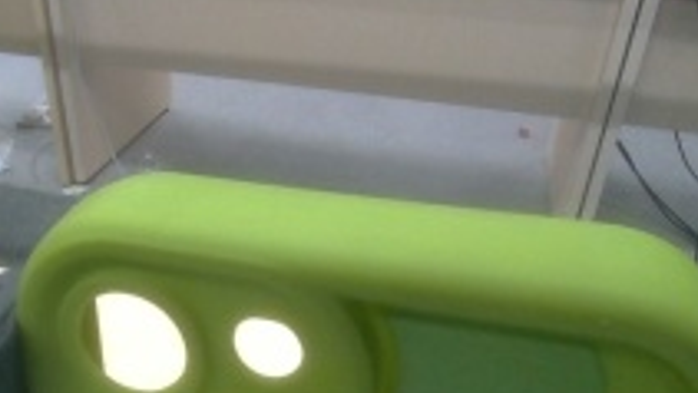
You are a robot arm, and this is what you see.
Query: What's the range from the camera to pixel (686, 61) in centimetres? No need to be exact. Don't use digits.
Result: One hundred thirty-seven centimetres
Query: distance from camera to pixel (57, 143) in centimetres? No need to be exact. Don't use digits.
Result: One hundred seventy-one centimetres
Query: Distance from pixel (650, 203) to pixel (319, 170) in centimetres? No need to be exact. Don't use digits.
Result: Seventy-nine centimetres
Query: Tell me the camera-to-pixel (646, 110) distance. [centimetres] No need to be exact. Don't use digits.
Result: One hundred forty-three centimetres
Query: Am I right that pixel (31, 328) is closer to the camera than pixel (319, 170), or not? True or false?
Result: True
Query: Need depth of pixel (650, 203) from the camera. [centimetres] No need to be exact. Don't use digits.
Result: One hundred seventy-six centimetres
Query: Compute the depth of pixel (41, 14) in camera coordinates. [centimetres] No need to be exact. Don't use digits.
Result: One hundred fifty-seven centimetres
